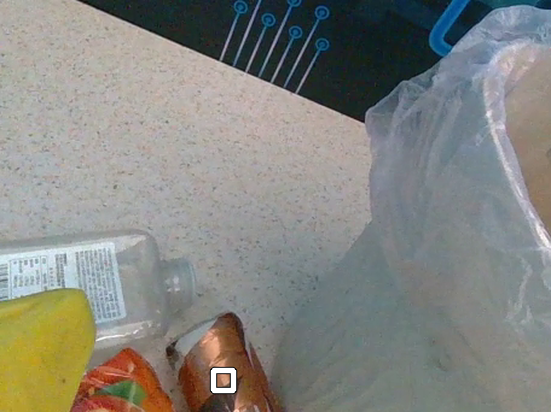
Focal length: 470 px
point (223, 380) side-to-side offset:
Left 6.5 cm
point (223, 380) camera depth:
31.0 cm
